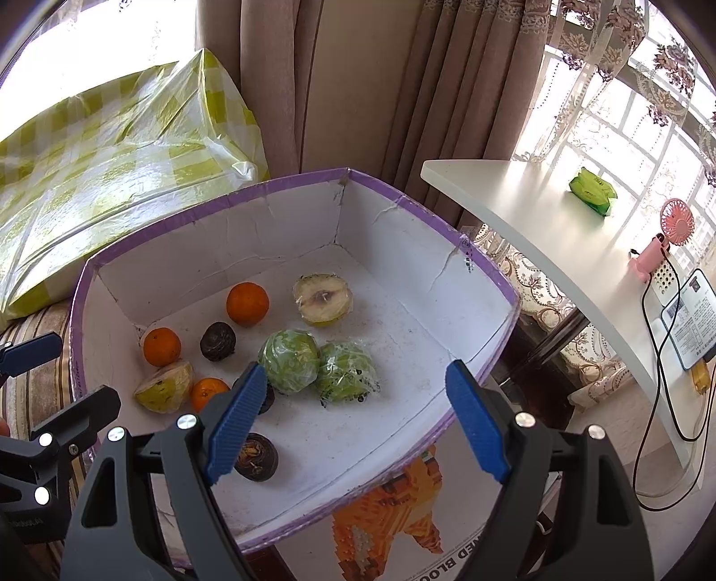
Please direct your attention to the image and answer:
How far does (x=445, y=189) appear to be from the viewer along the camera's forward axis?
31.3cm

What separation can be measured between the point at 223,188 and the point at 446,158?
58.2 cm

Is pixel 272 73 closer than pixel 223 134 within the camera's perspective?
No

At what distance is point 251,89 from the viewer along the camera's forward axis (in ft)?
1.13

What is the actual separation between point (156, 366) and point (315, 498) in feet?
0.62

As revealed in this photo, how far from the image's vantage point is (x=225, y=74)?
11.57 inches

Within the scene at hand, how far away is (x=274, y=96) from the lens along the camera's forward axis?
0.38 metres

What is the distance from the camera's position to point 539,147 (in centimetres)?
57.0

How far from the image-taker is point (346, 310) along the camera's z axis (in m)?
0.28

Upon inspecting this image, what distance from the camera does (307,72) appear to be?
458mm

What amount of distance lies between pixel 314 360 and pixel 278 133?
439mm

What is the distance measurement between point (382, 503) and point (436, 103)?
2.596 ft

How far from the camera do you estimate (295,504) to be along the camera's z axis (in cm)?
17.2

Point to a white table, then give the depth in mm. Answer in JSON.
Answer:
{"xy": [537, 233], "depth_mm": 272}

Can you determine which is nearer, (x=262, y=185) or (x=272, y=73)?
(x=262, y=185)

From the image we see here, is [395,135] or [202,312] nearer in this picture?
[202,312]

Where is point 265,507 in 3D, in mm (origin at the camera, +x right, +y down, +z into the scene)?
(-74, 173, 165)

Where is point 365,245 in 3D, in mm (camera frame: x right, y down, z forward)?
(11, -61, 338)
